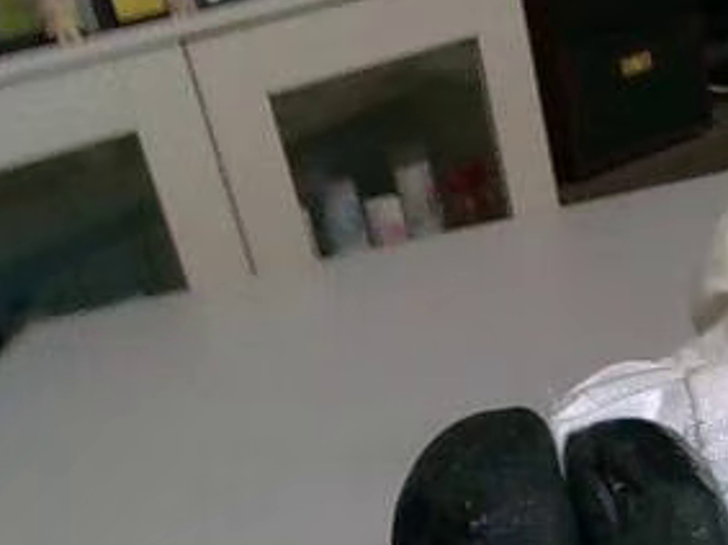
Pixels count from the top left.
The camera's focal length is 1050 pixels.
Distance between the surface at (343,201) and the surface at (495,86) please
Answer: about 20.8 cm
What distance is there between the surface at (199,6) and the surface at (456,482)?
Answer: about 103.6 cm
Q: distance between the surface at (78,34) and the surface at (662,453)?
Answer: about 119.4 cm
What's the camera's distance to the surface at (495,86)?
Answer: about 115.1 cm
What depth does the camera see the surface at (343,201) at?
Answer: about 117.1 cm
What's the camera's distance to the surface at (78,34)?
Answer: about 119.9 cm
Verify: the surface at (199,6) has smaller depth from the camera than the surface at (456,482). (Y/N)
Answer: N
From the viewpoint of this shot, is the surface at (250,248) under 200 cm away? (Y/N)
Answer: Y
